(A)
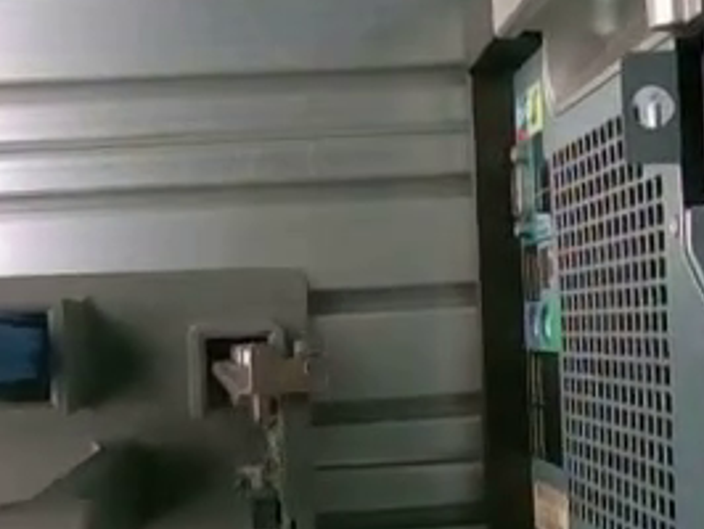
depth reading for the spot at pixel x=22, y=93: 37.3 cm
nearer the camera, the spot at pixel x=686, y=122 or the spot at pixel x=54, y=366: The spot at pixel x=686, y=122
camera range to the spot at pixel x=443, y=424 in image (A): 37.8 cm
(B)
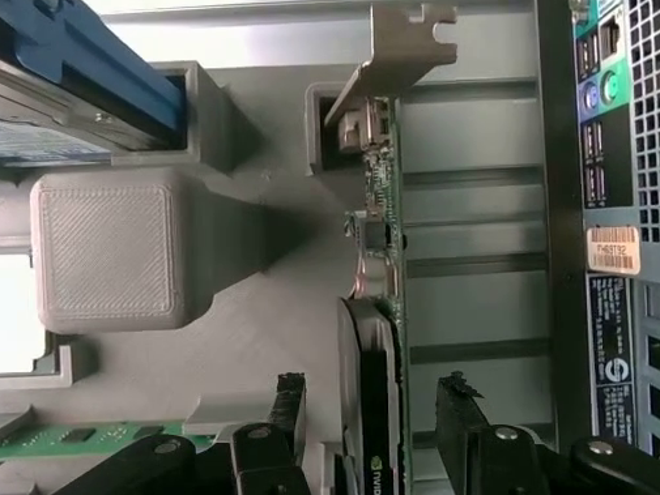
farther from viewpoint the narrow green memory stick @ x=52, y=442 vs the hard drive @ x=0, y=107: The narrow green memory stick
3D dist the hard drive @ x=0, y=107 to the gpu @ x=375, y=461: 14.0 cm
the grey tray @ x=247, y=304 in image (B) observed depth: 23.2 cm
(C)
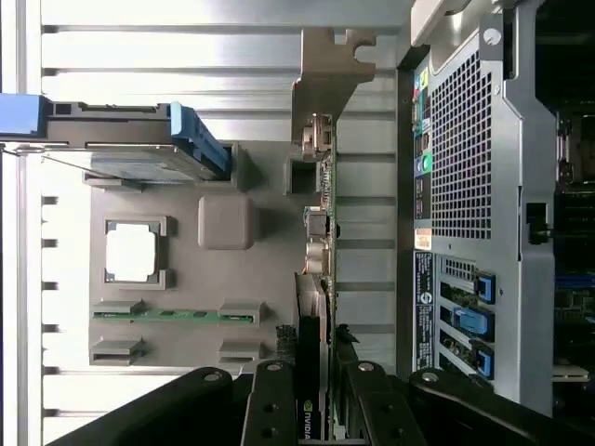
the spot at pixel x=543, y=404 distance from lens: 17.3 cm
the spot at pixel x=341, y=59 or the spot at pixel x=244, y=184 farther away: The spot at pixel x=244, y=184
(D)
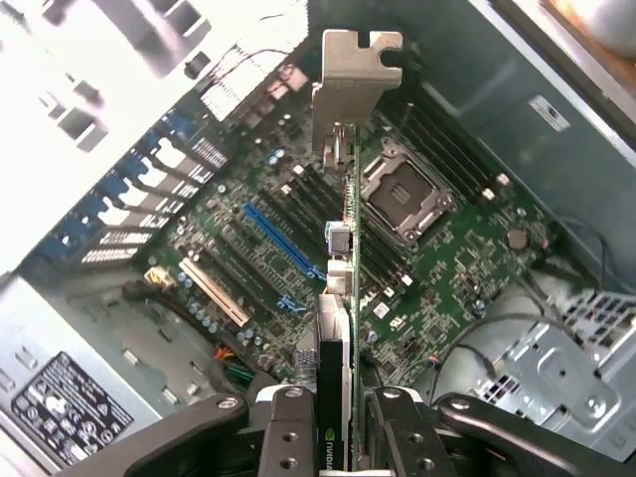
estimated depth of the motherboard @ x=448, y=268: 39.0 cm
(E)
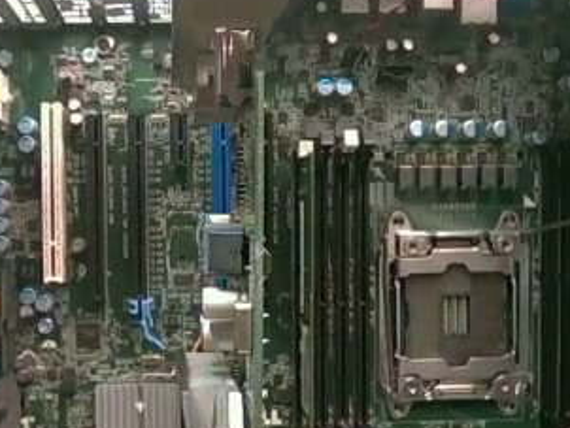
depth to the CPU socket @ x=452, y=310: 38.1 cm
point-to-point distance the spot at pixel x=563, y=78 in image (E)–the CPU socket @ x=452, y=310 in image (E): 12.8 cm
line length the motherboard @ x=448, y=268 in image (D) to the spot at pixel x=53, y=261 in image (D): 34.0 cm
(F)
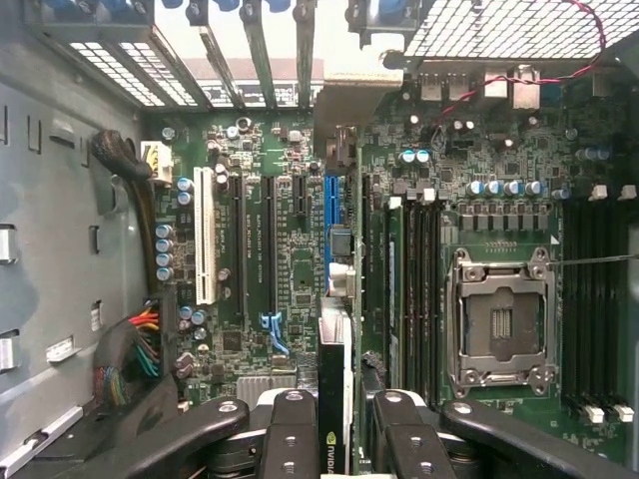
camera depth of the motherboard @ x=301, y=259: 26.1 cm
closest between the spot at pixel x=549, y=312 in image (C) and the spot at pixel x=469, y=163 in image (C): The spot at pixel x=549, y=312 in image (C)
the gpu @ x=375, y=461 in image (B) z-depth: 15.6 cm
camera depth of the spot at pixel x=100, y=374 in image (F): 18.8 cm
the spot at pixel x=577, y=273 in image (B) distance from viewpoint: 21.6 cm
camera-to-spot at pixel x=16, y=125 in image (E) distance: 35.1 cm
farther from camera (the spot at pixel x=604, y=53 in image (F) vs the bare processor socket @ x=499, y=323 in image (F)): The bare processor socket @ x=499, y=323 in image (F)
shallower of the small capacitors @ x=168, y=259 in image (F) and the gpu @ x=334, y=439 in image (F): The gpu
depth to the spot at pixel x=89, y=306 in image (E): 35.6 cm
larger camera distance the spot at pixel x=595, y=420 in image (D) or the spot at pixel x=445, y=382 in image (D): The spot at pixel x=445, y=382 in image (D)
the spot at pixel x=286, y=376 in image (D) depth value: 38.8 cm
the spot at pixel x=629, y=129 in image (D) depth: 24.1 cm
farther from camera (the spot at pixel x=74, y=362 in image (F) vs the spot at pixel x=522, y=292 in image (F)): The spot at pixel x=522, y=292 in image (F)
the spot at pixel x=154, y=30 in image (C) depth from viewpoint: 34.1 cm
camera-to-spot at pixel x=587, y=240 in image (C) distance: 32.1 cm
